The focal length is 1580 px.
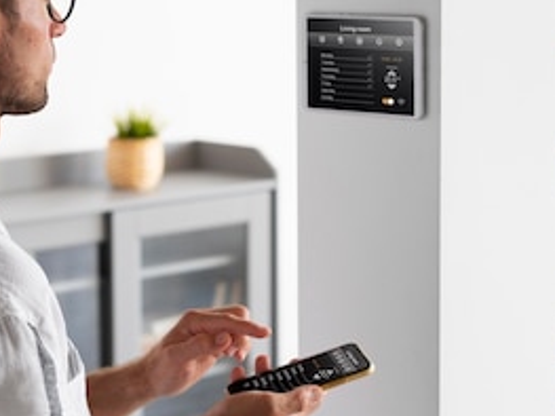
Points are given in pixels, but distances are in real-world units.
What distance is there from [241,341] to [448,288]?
0.49 meters

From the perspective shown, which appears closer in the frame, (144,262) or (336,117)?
(336,117)

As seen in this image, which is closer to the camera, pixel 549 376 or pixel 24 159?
pixel 549 376

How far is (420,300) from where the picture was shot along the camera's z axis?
2.31 meters

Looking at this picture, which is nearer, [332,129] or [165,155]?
[332,129]

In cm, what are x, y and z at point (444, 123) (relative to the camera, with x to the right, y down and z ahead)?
(24, -12, 227)

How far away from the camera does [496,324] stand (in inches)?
94.1

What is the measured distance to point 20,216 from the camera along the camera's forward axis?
3.74m

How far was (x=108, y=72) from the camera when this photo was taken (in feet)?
14.1

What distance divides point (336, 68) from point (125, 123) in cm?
186

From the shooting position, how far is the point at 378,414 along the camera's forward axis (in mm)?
2396

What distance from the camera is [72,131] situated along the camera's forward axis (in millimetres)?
4230

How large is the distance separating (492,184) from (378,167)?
17 cm

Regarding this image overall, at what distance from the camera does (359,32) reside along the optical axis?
234cm

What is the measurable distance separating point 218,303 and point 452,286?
2.01 m

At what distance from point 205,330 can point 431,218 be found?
1.67ft

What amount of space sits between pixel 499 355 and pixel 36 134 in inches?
80.3

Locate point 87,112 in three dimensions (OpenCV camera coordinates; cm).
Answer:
(-51, -26, 426)

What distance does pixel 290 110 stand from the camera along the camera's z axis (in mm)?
4807

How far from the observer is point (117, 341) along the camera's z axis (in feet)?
13.1

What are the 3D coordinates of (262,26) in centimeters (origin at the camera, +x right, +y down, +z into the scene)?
(-4, -54, 469)
